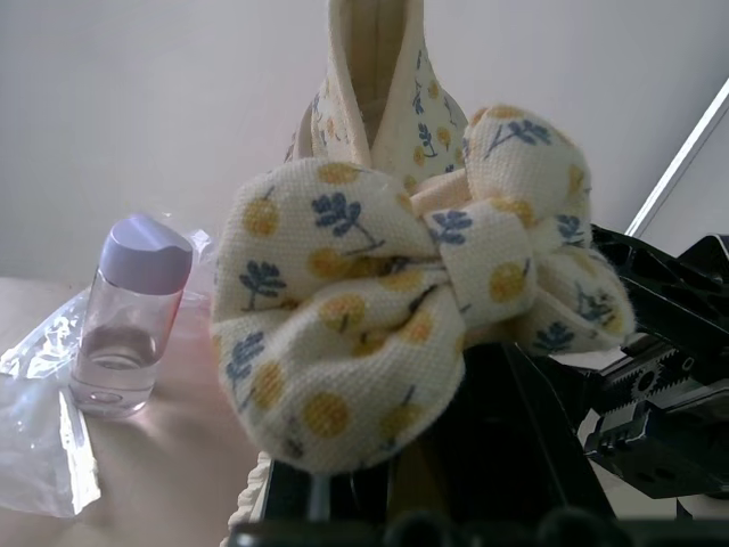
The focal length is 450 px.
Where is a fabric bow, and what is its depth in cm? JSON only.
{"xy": [358, 285], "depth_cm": 5.8}
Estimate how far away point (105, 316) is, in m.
0.241
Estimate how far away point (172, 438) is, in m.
0.279
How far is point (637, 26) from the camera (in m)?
0.630
